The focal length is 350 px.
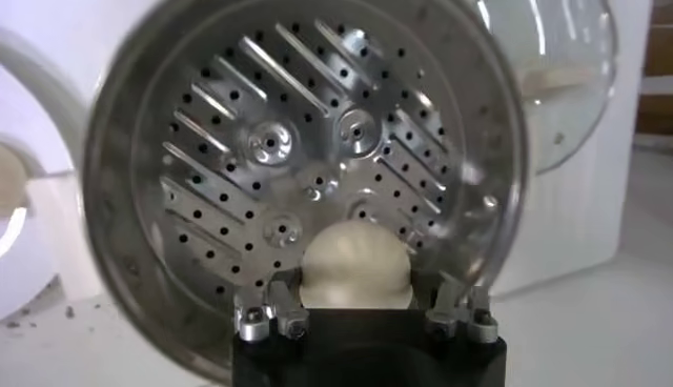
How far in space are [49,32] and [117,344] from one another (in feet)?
1.134

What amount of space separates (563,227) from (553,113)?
0.200 metres

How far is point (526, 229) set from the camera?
1.825 ft

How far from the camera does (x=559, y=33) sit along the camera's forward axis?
474mm

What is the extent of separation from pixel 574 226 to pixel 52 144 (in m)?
0.734

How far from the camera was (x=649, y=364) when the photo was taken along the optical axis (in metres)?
0.432

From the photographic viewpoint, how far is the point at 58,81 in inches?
12.99

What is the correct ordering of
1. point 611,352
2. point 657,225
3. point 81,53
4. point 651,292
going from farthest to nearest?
point 657,225
point 651,292
point 611,352
point 81,53

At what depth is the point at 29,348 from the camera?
38.6 cm

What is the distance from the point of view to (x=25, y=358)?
1.270 feet

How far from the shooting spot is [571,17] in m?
0.472

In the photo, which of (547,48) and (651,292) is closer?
(547,48)

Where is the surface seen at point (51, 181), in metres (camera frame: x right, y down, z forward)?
(-0.282, -0.013, 0.332)

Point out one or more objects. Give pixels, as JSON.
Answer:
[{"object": "perforated tray", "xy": [305, 157]}]

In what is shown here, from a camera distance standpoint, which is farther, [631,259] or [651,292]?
[631,259]

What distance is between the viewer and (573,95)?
507 mm

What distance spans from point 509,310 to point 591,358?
0.122 meters

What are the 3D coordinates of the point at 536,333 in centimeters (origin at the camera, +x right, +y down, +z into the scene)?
(28.7, 20.3, 50.0)
